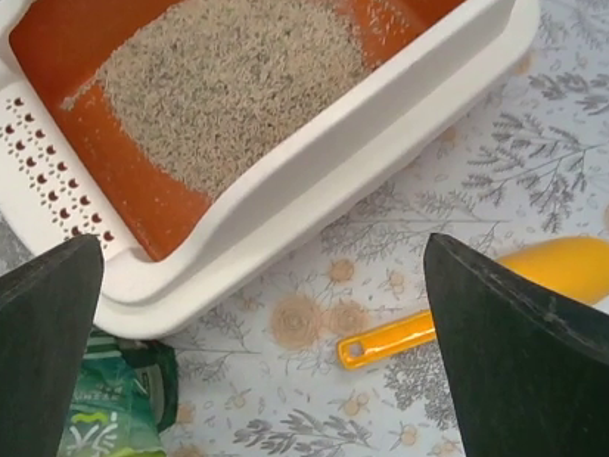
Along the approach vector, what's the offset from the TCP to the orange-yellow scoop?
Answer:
around 143 millimeters
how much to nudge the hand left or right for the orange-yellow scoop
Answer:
234 millimeters to the right
